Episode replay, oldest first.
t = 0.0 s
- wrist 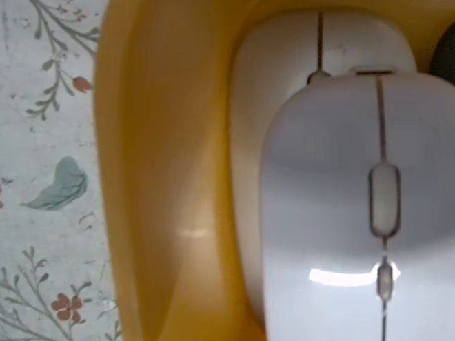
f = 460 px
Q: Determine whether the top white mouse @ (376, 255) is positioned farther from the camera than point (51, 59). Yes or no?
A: no
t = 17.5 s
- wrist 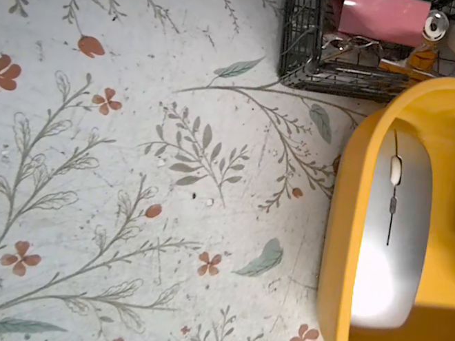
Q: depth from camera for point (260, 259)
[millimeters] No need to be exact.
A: 267 millimeters
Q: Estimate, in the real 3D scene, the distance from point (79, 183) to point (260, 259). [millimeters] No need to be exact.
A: 98 millimeters
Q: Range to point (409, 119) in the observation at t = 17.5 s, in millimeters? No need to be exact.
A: 265 millimeters
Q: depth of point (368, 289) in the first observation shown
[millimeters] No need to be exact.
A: 104 millimeters
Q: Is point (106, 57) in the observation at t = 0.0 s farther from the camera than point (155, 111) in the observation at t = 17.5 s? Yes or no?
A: no
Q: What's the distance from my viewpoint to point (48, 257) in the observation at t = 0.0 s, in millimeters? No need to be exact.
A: 202 millimeters
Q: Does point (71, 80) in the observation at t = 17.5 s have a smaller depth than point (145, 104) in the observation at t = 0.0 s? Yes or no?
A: no
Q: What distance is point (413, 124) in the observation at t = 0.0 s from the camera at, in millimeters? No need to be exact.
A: 96 millimeters
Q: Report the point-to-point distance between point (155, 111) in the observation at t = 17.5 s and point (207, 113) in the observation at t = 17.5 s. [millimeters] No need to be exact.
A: 26 millimeters
